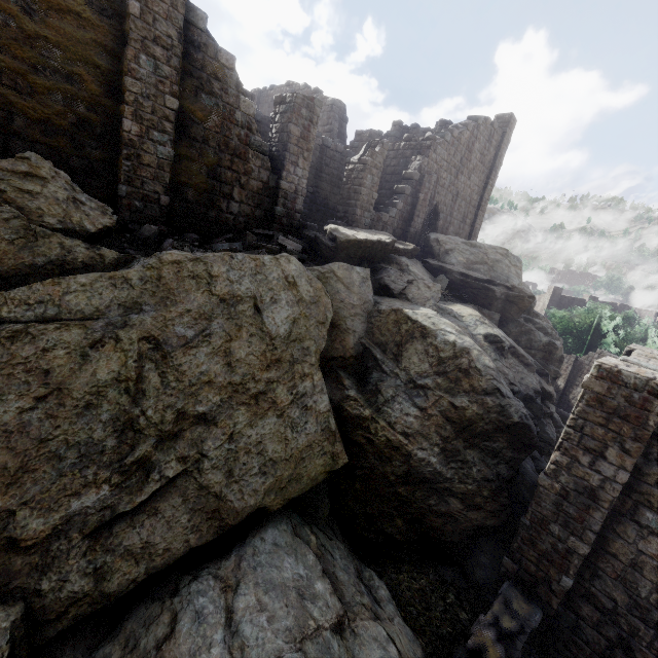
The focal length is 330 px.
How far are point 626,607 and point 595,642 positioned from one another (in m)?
1.27

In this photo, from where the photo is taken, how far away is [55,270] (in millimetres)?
6621

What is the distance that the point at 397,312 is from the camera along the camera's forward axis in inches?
407

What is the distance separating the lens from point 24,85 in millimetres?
7539

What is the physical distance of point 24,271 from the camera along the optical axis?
639 cm

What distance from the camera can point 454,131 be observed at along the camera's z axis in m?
20.4

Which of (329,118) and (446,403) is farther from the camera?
(329,118)

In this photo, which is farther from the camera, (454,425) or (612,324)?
(612,324)

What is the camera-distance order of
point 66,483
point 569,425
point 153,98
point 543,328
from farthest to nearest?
point 543,328
point 153,98
point 569,425
point 66,483

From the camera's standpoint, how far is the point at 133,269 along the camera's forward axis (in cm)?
677

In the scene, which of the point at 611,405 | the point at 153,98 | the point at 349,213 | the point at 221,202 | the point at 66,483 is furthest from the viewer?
the point at 349,213

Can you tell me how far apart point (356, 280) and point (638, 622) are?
10476mm

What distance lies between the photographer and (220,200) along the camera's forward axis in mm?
11555

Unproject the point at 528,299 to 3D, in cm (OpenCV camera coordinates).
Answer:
(1056, -155, 1738)

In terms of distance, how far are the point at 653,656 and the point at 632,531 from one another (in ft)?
8.23

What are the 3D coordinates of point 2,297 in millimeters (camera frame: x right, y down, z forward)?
(-5655, -543, 5699)

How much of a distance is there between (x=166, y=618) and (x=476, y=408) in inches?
323

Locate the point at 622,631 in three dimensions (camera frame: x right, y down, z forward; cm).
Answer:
(645, 665, 723)

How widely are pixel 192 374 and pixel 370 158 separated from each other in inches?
528

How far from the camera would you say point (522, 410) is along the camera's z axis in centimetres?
930

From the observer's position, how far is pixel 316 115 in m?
12.8

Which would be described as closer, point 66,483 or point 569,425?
point 66,483

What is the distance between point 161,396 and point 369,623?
238 inches
